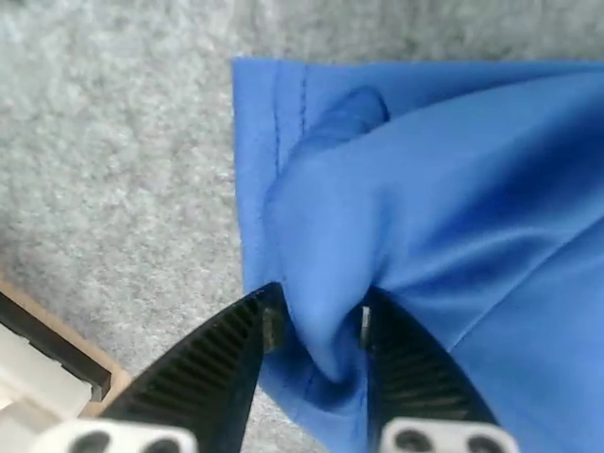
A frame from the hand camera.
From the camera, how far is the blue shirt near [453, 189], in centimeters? About 9.2 centimeters.
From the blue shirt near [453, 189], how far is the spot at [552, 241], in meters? About 0.025 meters.
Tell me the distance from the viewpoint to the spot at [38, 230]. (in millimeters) About 136 millimeters.
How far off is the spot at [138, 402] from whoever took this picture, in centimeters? About 8.2 centimeters.
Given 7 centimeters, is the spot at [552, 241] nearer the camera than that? No.
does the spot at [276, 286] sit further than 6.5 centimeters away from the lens Yes.
